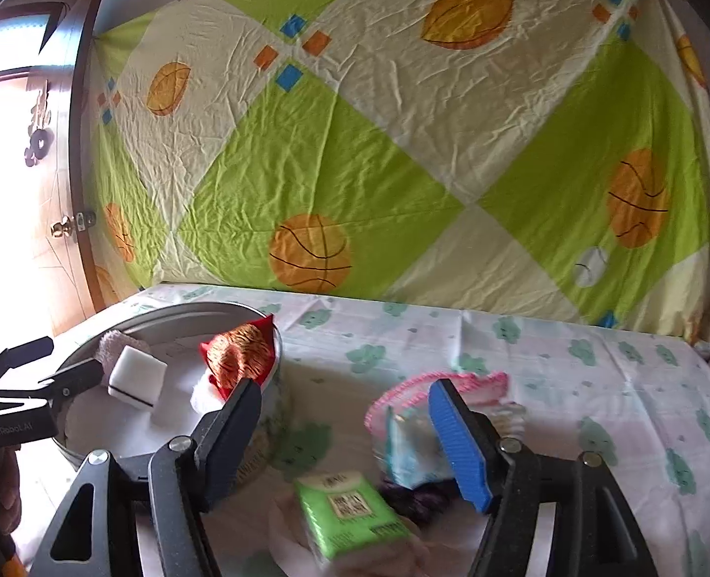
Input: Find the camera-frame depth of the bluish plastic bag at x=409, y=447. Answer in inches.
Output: about 5.4 in
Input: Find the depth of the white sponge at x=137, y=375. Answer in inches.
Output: about 9.3 in
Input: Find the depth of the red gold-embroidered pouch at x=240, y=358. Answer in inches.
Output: about 9.6 in
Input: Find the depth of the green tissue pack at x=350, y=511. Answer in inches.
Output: about 5.3 in
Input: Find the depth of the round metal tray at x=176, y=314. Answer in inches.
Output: about 13.9 in
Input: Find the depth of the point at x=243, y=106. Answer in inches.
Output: about 16.2 in
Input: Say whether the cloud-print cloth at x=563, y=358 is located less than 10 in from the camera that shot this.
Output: nope
